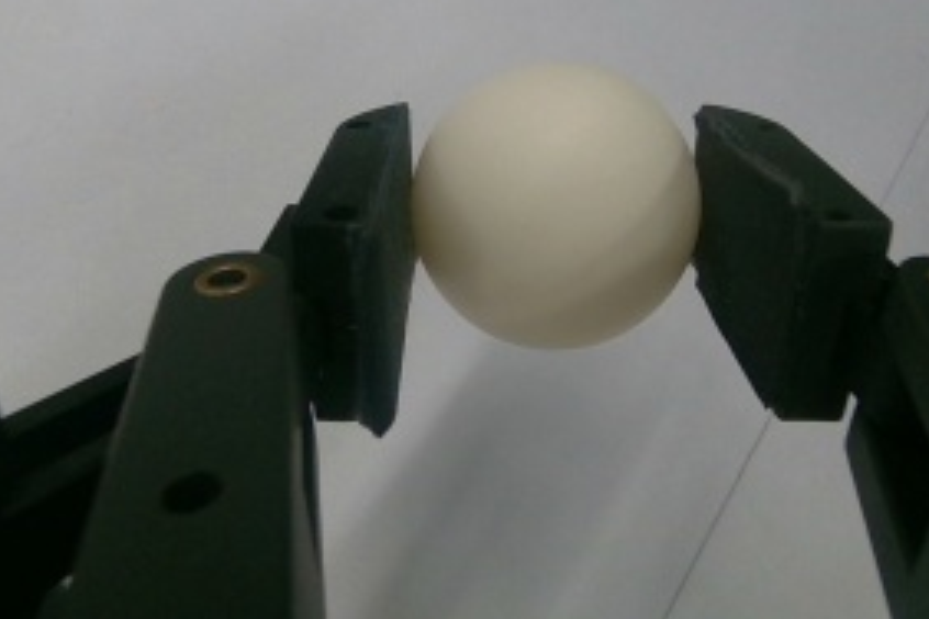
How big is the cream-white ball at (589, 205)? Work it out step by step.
Real size: about 4.0 cm
Edges: (416, 205), (700, 205)
Size in pixels = 700 - 416 = 284 px
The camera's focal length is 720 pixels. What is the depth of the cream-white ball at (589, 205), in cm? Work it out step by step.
Distance = focal length * real size / size in pixels = 720 * 4.0 / 284 = 10.1 cm
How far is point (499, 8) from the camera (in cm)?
22.1
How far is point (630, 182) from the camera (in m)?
0.094
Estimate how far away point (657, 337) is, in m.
0.172
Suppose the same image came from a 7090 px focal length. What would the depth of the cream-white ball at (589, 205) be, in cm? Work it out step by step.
Distance = focal length * real size / size in pixels = 7090 * 4.0 / 284 = 99.9 cm
